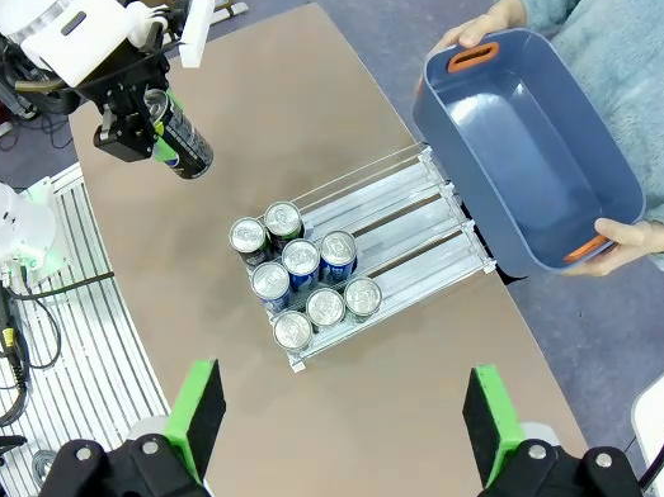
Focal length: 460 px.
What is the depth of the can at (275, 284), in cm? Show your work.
True size ≈ 4.9 cm
Endpoints: (259, 296), (289, 275)
Size in pixels = sqrt((289 - 259)^2 + (296 - 275)^2) = 37 px
Depth = focal length * true size / size in pixels = 460 * 4.9 / 37 = 60.9 cm
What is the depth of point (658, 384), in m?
0.715
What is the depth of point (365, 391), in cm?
70.3
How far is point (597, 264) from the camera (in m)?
0.500
